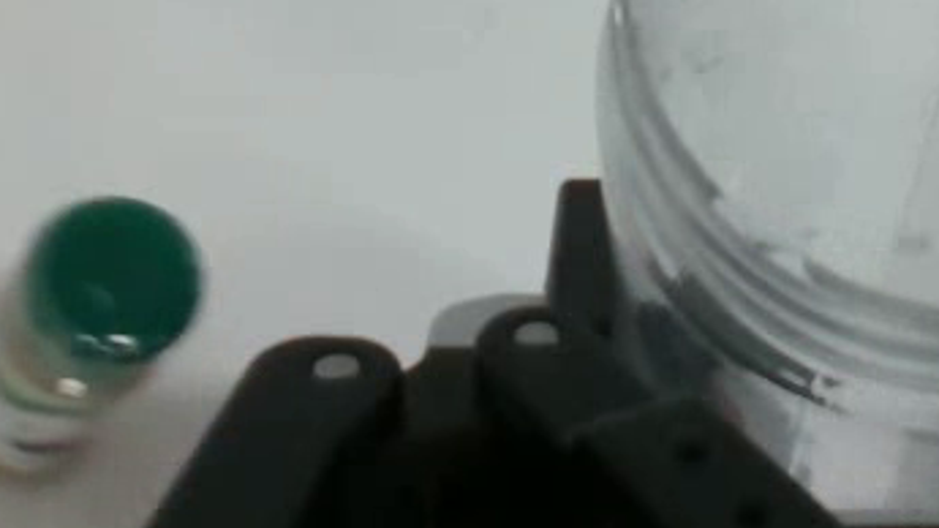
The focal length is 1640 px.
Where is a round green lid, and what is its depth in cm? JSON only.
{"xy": [112, 265], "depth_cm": 35.0}
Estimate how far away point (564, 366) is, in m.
0.141
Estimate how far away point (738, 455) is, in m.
0.118
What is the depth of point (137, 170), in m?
0.472
